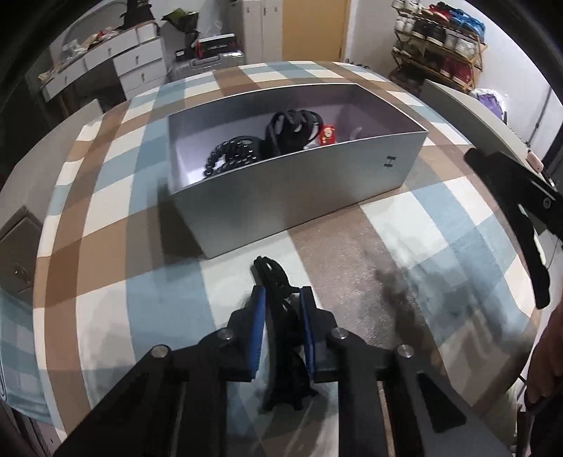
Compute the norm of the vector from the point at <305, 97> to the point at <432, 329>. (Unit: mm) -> 216 millimetres
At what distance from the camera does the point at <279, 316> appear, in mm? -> 115 millimetres
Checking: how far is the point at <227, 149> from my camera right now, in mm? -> 150 millimetres
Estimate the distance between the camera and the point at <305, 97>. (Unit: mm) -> 165 millimetres
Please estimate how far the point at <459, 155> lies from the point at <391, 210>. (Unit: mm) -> 213 millimetres
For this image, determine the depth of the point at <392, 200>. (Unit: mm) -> 170 millimetres
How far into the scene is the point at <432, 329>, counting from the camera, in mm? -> 113 millimetres
